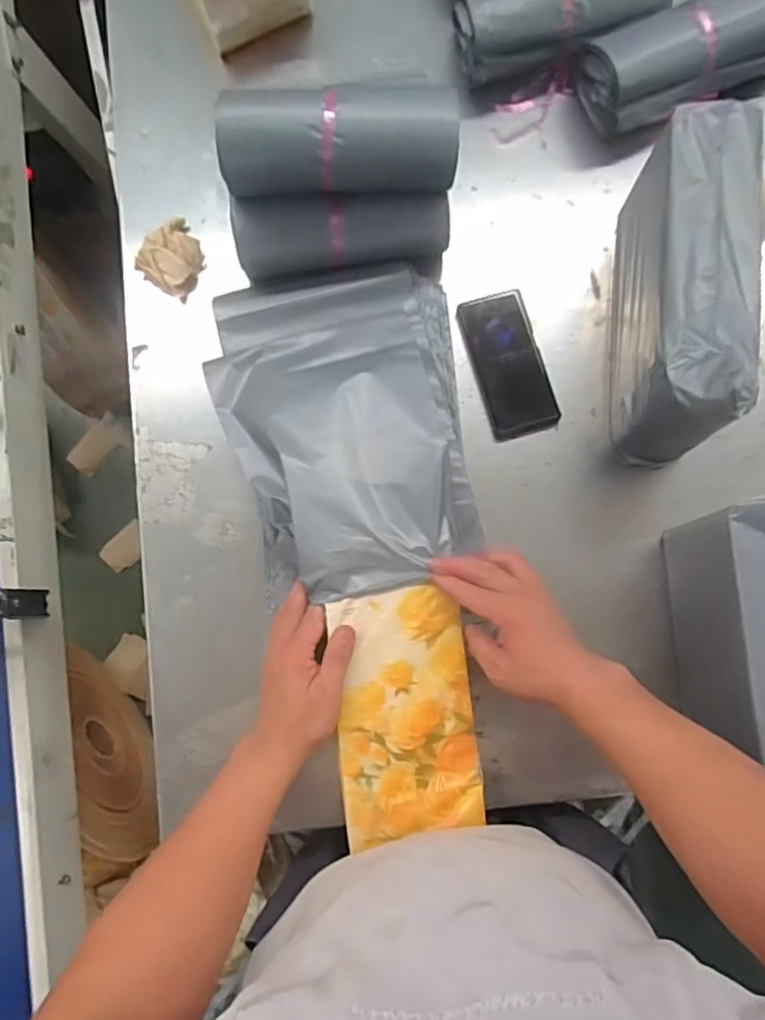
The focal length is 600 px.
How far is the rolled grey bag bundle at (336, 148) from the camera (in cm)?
60.9
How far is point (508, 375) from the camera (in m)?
0.671
